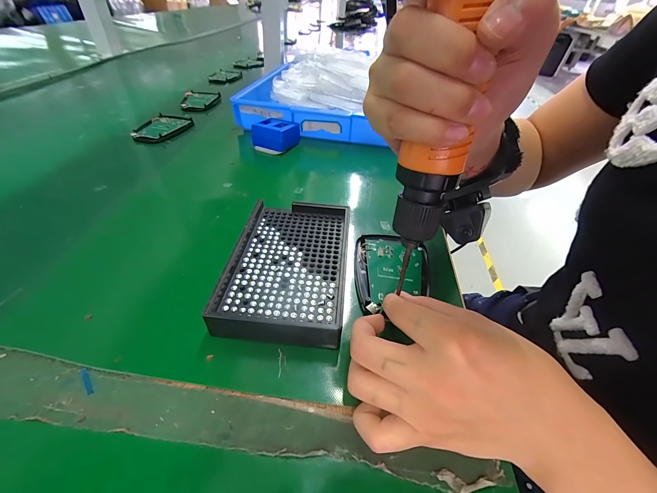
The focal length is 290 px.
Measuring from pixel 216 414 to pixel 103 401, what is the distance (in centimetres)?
6.7

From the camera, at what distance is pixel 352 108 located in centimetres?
54.2

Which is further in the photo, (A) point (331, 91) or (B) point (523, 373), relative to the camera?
(A) point (331, 91)

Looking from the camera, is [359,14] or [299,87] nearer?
[299,87]

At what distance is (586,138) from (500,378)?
0.852 ft

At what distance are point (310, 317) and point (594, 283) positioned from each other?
0.666 feet

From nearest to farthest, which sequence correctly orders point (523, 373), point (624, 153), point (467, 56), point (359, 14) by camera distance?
point (467, 56) → point (523, 373) → point (624, 153) → point (359, 14)

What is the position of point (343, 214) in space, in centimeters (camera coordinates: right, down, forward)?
(1.4, -3.2, 28.5)

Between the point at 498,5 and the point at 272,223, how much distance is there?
0.213 meters

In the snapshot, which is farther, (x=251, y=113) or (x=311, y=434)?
(x=251, y=113)

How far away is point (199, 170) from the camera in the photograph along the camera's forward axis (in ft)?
1.599

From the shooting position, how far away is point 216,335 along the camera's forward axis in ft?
0.660

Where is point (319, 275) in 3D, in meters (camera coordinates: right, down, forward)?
(-0.007, 0.022, 0.230)

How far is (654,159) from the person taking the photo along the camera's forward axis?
0.167 meters

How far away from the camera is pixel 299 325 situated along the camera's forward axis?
0.186 meters

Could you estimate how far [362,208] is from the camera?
1.061ft

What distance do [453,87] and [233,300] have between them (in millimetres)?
181

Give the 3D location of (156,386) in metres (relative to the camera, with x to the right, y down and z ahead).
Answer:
(-0.103, 0.084, 0.176)

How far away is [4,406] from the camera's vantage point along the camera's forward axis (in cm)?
16.4

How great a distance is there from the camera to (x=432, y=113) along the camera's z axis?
128 mm

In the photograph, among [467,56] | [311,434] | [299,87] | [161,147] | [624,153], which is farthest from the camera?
[299,87]

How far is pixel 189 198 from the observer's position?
0.511m

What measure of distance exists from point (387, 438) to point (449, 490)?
3.9cm
